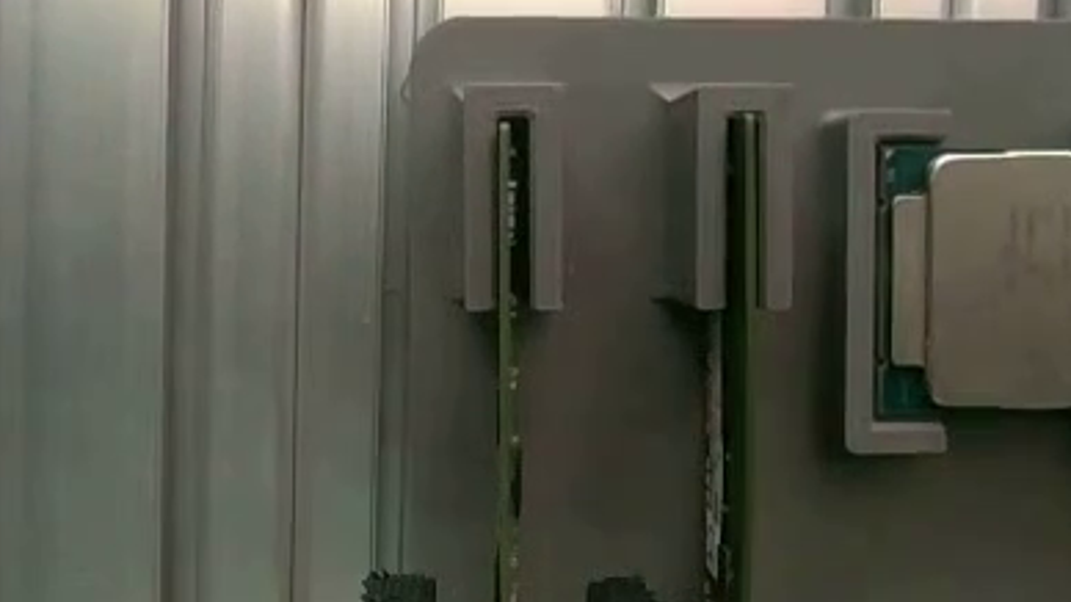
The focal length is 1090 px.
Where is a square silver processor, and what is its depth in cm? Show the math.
Location: (1036, 258)
Edges: (1039, 153), (1039, 407)
Apparent span = 407 - 153 = 254 px
Actual span ~ 4.3 cm
Distance from the camera = focal length * actual span / apparent span = 1090 * 4.3 / 254 = 18.5 cm
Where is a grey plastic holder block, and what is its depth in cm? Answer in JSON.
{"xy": [699, 111], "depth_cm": 17.0}
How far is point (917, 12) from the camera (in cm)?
20.0
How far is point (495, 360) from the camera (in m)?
0.193
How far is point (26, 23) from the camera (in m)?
0.196
